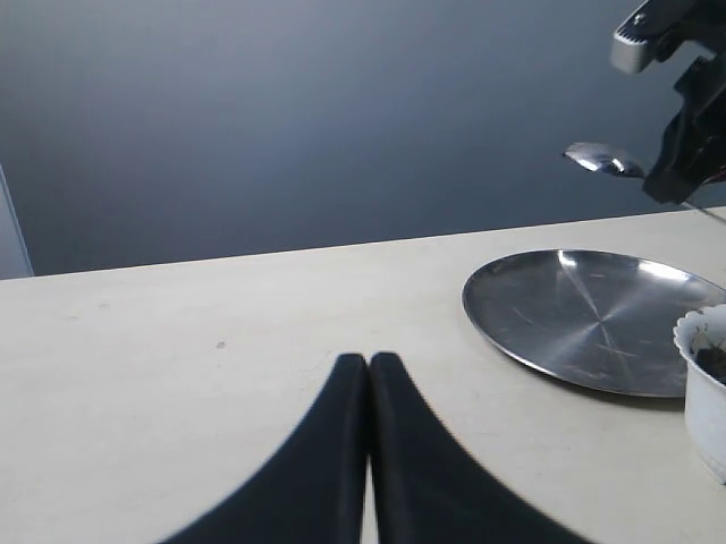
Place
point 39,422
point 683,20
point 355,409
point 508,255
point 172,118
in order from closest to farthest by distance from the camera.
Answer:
point 355,409, point 683,20, point 39,422, point 508,255, point 172,118

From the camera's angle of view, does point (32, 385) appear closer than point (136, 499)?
No

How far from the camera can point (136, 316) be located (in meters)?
0.568

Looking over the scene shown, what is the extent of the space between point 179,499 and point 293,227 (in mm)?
684

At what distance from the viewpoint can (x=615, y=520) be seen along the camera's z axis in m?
0.333

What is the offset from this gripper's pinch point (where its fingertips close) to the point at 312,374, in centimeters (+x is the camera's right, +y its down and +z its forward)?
(-4.2, 7.6, 35.0)

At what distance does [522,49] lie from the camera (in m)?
0.948

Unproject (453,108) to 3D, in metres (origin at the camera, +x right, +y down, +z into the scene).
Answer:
(0.160, -0.241, 0.973)

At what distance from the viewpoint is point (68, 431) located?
1.377ft

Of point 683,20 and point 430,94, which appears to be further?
point 430,94

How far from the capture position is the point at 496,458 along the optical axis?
37.8 cm

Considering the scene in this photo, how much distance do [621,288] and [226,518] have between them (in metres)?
0.590

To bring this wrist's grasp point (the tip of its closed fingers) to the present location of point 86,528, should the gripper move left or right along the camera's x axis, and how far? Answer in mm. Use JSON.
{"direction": "left", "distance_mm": 167}

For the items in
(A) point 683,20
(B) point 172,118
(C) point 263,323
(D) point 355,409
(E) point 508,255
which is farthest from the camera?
(B) point 172,118

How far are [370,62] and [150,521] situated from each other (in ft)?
2.492

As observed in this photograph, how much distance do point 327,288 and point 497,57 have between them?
0.565 metres

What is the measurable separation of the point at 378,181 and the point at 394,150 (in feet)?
0.207

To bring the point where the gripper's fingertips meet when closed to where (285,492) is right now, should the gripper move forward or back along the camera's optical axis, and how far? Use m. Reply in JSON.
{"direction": "back", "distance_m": 0.051}

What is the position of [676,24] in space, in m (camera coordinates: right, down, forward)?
(0.202, -0.142, 0.361)

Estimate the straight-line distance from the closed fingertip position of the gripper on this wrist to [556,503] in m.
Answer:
0.285

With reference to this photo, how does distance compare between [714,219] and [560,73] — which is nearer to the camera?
[714,219]

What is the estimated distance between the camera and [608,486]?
1.168 feet

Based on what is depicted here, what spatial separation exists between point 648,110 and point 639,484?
0.846 m

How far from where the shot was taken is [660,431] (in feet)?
1.314

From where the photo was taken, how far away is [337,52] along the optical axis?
0.908 meters

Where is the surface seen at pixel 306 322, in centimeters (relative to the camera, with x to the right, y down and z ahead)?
(-5.3, 7.4, 54.8)

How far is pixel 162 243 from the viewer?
1002 millimetres
